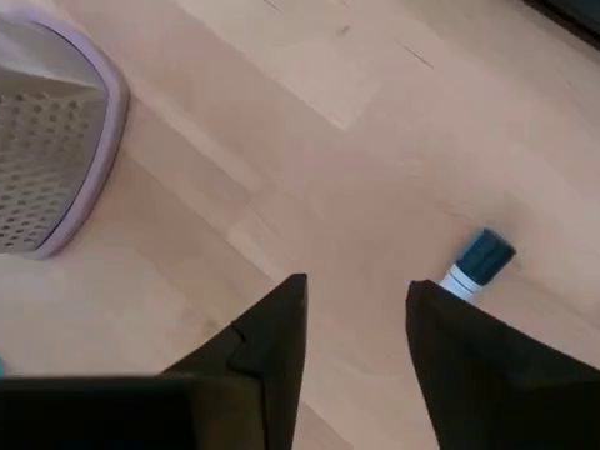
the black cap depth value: 198 mm
